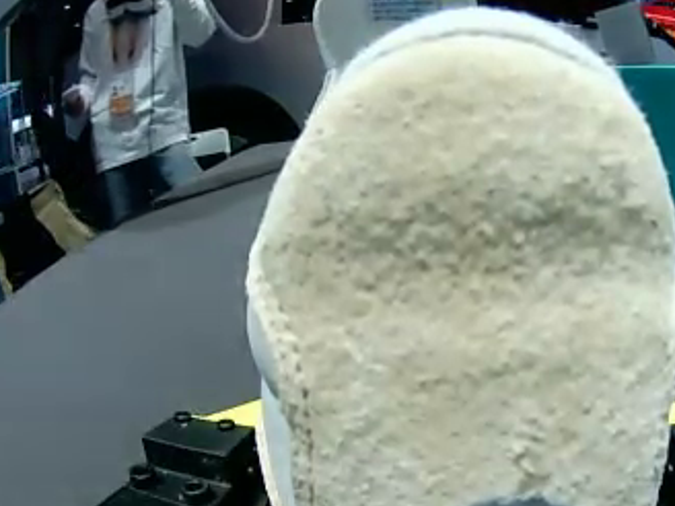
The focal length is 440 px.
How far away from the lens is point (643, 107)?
0.361 metres

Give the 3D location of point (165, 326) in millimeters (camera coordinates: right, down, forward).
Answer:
(-107, 43, 249)

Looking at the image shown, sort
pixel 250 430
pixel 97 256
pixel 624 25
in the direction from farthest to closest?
1. pixel 624 25
2. pixel 97 256
3. pixel 250 430

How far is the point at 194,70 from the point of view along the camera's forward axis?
256.4cm

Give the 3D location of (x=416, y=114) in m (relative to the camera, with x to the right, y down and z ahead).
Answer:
(0.009, -0.017, 0.052)

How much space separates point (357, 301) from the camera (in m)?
0.056

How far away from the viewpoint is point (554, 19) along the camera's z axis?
7.001 ft

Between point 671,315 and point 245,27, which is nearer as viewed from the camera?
point 671,315

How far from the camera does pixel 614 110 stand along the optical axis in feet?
0.156

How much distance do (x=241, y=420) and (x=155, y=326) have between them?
0.178m

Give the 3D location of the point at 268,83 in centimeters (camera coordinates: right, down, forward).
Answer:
(-46.4, -101.7, 252.4)

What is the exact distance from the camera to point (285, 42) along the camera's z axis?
2433mm

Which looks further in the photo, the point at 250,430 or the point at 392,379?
the point at 250,430

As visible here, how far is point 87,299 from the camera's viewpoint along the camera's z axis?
0.297 meters

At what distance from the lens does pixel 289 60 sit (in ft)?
8.091

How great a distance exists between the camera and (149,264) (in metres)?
0.351

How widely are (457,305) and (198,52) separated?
2945mm

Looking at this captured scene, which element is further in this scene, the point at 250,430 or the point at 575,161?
the point at 250,430

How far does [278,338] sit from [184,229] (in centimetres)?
40.1

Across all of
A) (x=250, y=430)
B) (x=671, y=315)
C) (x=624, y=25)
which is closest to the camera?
(x=671, y=315)

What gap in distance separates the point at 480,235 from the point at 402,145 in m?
0.015

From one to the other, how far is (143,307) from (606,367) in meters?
0.283

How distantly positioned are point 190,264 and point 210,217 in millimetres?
134
